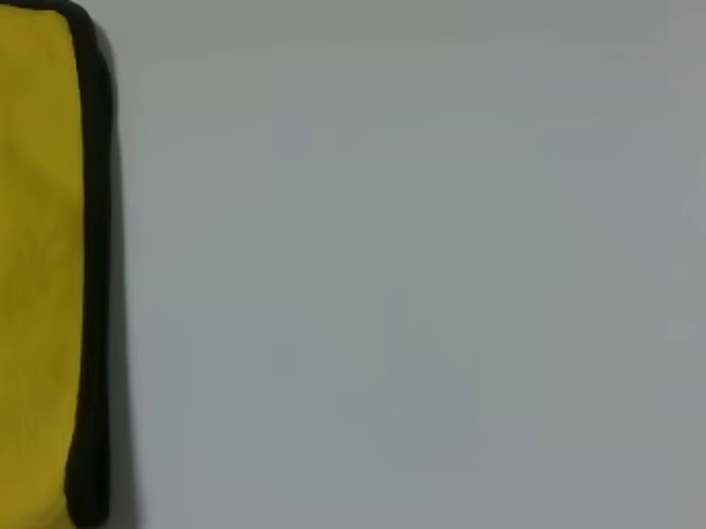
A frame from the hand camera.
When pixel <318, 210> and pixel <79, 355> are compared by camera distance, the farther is pixel <318, 210>.
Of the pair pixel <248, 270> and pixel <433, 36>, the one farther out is pixel <433, 36>.
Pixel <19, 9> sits 0.567 meters from the camera.
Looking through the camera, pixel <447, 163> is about 0.530 meters away.
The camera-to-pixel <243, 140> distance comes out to 0.536 meters.
